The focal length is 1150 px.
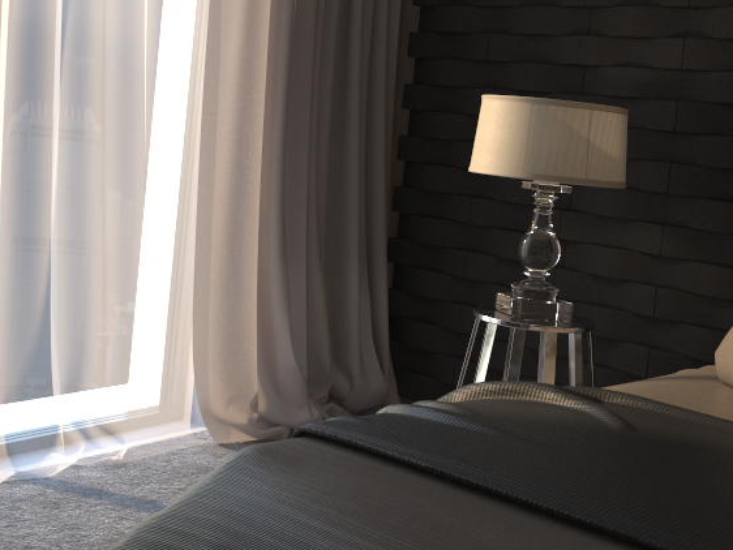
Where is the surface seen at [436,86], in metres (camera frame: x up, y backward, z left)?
(0.71, -4.30, -0.26)

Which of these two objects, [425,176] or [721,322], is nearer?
[721,322]

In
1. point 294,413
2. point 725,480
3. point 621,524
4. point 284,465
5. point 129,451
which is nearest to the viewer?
point 621,524

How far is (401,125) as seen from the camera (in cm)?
452

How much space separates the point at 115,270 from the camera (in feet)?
11.8

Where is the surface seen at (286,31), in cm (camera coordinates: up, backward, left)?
(82, -385, 27)

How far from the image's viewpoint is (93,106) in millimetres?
3359

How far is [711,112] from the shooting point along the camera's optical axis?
11.5 ft

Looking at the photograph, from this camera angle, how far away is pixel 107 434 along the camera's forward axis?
11.9 ft

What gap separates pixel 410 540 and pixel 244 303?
2382 mm

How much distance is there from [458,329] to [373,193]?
0.62 m

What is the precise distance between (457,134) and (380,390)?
0.99 metres

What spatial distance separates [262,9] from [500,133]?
3.48 feet

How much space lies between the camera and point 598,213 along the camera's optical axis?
3780mm

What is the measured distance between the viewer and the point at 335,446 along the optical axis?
1936 mm

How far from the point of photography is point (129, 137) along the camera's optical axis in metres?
3.51

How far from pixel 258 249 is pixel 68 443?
0.91 metres

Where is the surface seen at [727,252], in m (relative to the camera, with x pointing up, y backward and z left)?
(0.07, -3.49, -1.11)

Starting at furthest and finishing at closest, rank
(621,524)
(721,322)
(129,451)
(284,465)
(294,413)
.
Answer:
(294,413)
(129,451)
(721,322)
(284,465)
(621,524)

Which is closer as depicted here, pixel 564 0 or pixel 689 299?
pixel 689 299

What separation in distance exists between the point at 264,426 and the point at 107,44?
1425 mm

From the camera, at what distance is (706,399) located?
2.37 metres

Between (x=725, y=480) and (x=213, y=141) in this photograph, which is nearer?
(x=725, y=480)
